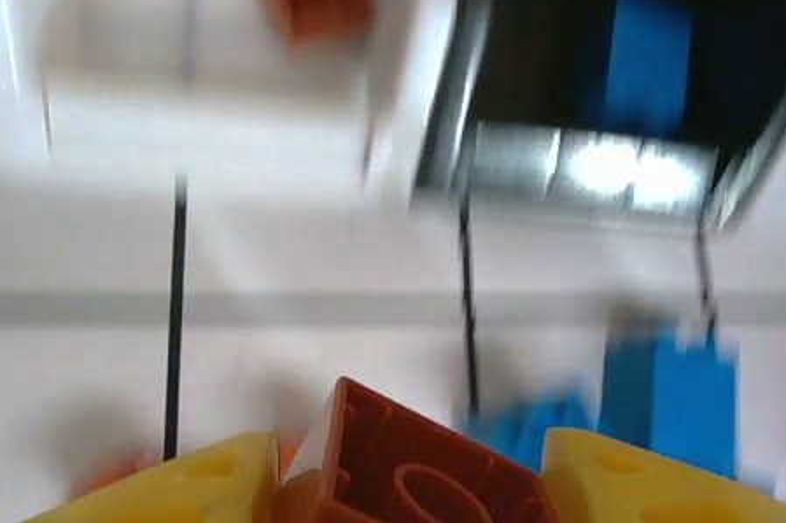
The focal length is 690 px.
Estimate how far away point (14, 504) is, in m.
0.197
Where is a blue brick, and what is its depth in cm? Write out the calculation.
Position in the image: (646, 58)
Endpoints: (581, 56), (688, 67)
Span in the image = sqrt((688 - 581)^2 + (67 - 56)^2) = 108 px
Physical span ≈ 3.8 cm
Depth = focal length * physical span / span in the image = 690 * 3.8 / 108 = 24.3 cm
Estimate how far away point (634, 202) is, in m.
0.236
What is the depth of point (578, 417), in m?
0.202
